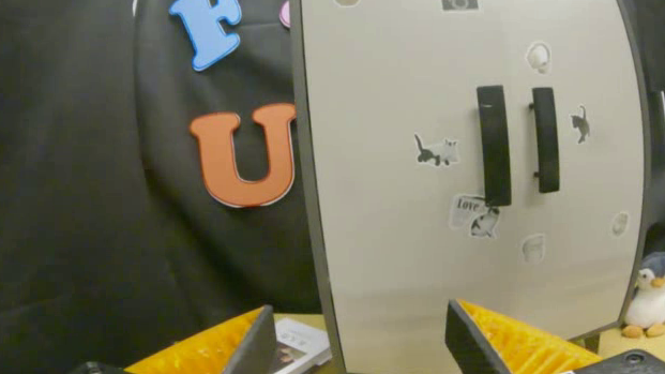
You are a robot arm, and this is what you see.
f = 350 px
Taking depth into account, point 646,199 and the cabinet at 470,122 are 29.8 cm apart.
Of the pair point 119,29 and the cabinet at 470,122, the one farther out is point 119,29.
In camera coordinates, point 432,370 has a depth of 42.2 cm.
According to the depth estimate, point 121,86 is 78.9 cm from the camera.
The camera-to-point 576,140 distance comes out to 32.4 cm.
